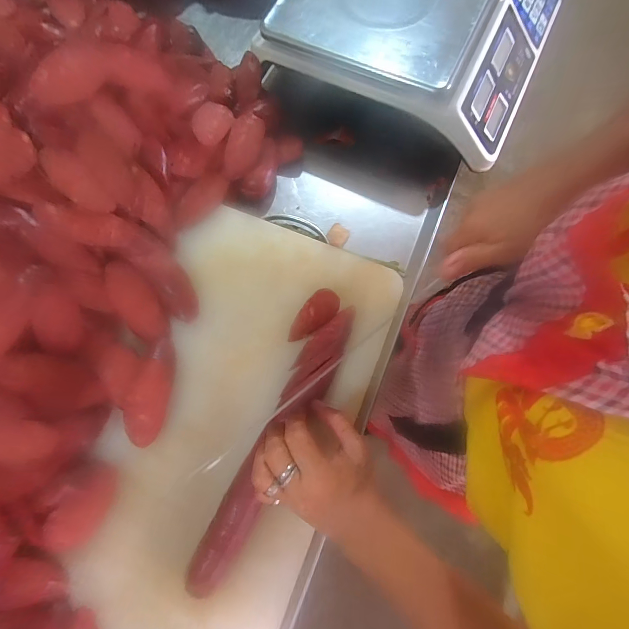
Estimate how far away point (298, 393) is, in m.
0.304
